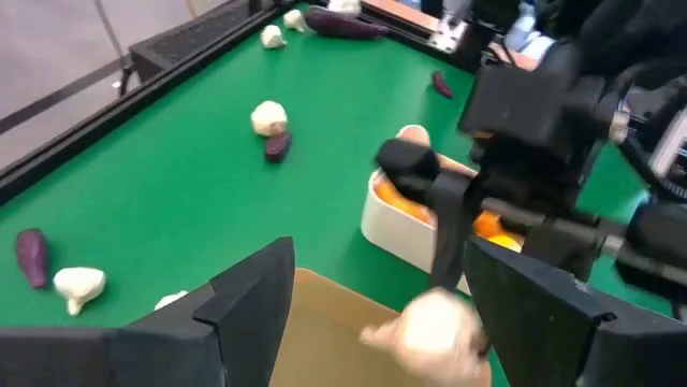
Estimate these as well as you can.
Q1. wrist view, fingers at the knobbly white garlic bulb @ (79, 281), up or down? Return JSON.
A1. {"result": "down"}

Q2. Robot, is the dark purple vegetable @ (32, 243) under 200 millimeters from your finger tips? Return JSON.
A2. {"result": false}

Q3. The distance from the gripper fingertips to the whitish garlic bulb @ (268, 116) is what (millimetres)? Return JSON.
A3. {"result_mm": 378}

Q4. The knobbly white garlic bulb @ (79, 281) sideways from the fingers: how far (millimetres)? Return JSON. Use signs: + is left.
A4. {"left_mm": 238}

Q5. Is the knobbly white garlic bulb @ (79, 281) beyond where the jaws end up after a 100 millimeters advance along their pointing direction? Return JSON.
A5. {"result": true}

